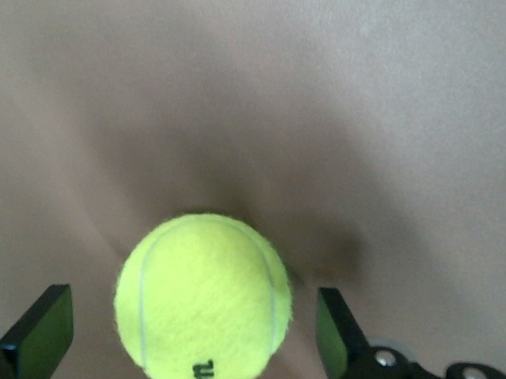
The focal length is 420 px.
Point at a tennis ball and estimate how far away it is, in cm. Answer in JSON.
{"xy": [203, 297], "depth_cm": 13.9}
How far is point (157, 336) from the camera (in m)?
0.14
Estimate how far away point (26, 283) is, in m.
0.21
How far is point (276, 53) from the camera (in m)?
0.17
